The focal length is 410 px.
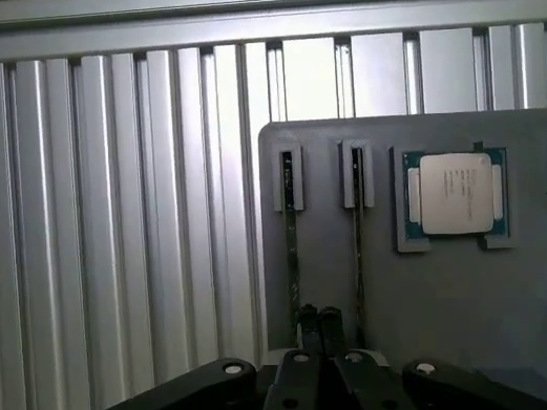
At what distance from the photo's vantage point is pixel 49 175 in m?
0.248

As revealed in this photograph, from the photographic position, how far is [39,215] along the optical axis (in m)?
0.248

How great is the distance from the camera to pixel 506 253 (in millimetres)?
221

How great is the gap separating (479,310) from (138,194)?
204mm

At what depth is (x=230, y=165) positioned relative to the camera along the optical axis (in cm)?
23.9

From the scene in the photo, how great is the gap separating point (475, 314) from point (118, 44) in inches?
10.01

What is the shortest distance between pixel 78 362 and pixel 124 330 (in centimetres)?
3.4

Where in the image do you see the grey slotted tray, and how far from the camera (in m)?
[453, 302], 0.224 m

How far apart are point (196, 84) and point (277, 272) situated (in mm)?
118

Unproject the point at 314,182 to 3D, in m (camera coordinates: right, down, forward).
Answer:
(0.023, -0.012, 0.228)

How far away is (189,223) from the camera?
0.242 meters

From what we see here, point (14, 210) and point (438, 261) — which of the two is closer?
point (438, 261)

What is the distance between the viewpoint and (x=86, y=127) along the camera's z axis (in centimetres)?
24.5

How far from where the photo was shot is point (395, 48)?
0.757ft

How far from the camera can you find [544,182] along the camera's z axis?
219mm

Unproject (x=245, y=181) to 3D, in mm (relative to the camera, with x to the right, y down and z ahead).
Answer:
(-16, -13, 239)
